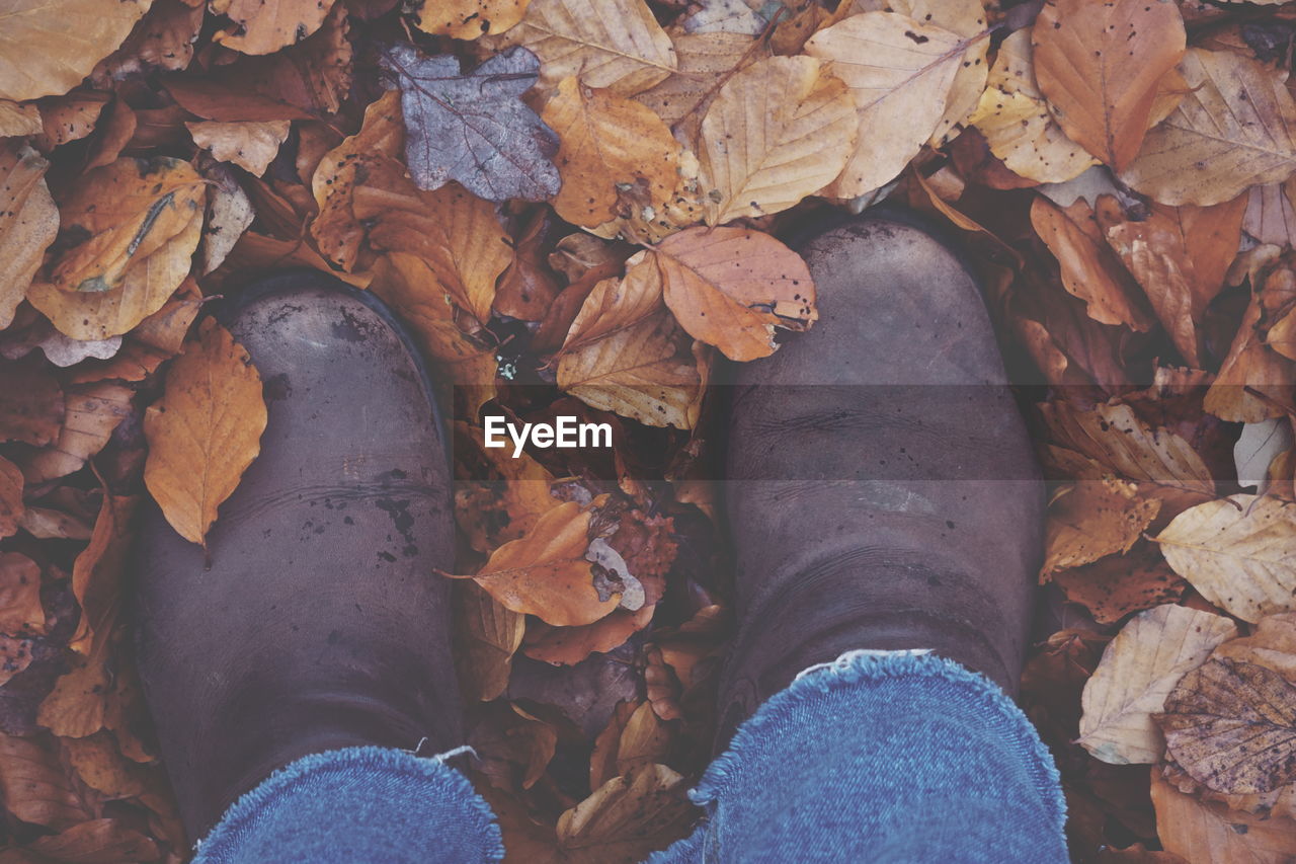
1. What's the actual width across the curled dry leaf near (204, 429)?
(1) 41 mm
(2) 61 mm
1
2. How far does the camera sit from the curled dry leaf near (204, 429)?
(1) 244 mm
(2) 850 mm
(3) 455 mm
3
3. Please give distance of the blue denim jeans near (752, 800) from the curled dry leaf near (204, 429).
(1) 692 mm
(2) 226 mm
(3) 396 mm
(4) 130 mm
2
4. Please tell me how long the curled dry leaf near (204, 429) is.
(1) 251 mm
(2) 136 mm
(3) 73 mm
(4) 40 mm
3
